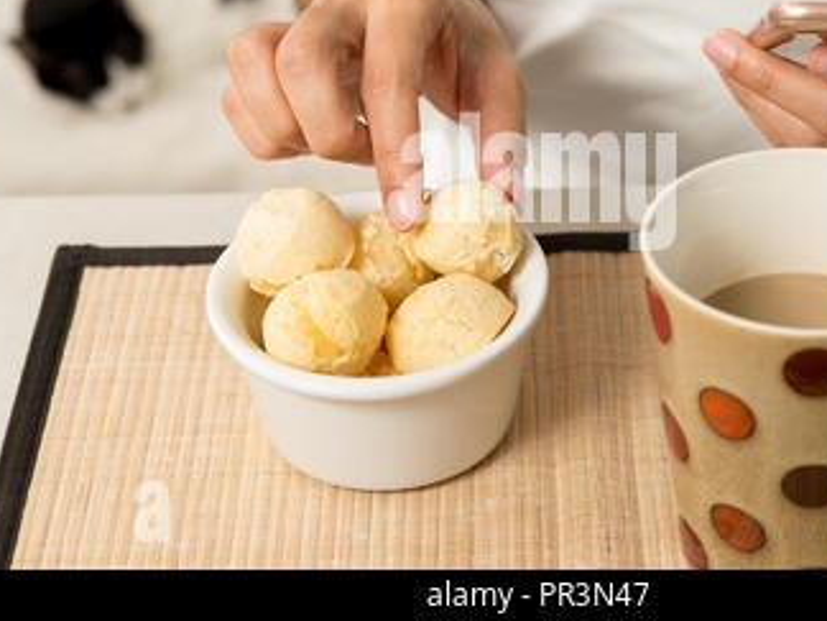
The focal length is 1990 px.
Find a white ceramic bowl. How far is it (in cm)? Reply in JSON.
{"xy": [389, 405], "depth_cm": 58.8}
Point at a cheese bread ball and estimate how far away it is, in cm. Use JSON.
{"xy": [445, 323], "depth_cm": 59.5}
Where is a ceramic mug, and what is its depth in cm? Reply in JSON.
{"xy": [825, 389], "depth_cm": 51.7}
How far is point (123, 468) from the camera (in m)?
0.628
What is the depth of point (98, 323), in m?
0.685
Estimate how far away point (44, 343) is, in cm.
67.4
